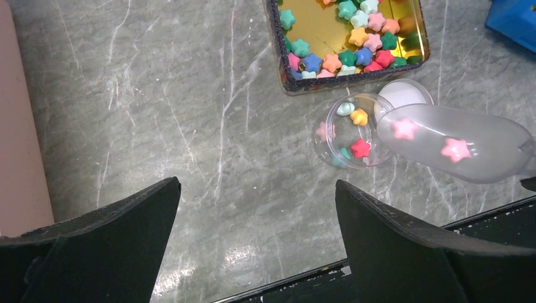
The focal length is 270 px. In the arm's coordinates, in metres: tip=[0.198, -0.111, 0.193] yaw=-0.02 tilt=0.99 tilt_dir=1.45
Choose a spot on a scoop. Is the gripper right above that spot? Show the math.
Scoop: at (477, 145)
Where the gripper would land: (239, 180)
Error right in the image ≈ 0.181 m
Error up in the image ≈ 0.031 m
Image right, in the arm's axes = (cos(yaw), sin(yaw)) = (cos(-0.02), sin(-0.02)) = (1.000, -0.020)
Image up, in the arm's axes = (-sin(yaw), cos(yaw)) = (0.020, 1.000)
Move = error right × image right + error up × image up = 0.181 × (1.000, -0.020) + 0.031 × (0.020, 1.000) = (0.182, 0.027) m
New position = tip + move = (0.198, -0.111) + (0.182, 0.027) = (0.380, -0.084) m
Distance to move = √(0.182² + 0.027²) = 0.184 m
Lined up (within 0.02 m)? 0.184 ≥ 0.02, so no
